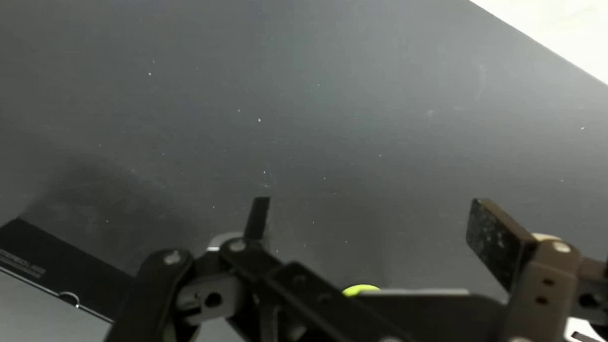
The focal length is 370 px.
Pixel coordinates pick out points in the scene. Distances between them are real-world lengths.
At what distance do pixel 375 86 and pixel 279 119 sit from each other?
0.365ft

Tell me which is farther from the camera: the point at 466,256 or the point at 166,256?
the point at 466,256

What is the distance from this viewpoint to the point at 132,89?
0.378m

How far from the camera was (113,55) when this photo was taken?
367mm

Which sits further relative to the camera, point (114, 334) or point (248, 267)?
point (248, 267)

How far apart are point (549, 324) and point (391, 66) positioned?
35.5cm

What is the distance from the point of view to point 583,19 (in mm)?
405

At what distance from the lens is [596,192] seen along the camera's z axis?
18.43 inches

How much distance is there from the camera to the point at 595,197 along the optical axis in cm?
47.0

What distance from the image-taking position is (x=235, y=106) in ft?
1.289

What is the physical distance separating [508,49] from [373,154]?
0.613 feet

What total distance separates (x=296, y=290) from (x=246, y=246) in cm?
3.2

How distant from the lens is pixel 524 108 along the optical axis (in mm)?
426

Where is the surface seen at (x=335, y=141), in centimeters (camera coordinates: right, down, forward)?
(3.6, -3.4, 41.4)

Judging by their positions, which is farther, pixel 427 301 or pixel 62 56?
pixel 62 56

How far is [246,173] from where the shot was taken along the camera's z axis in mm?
415

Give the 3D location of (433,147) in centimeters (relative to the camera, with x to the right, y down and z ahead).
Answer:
(15.1, -2.7, 42.8)

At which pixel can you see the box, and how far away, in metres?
(58, 268), 0.380 metres

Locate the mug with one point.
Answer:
[360,289]
